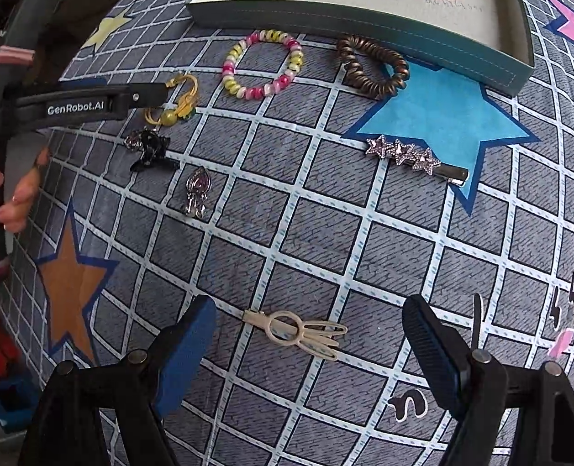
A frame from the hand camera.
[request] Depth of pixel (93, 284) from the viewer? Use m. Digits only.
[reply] 0.187
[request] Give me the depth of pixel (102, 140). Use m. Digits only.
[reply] 0.214
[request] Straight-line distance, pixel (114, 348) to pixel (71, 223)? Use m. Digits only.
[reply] 0.122
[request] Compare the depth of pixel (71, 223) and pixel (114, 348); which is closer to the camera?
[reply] pixel (114, 348)
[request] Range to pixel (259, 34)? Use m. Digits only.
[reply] 0.185
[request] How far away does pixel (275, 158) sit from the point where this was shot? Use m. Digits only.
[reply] 0.167
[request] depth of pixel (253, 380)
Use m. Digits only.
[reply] 0.147
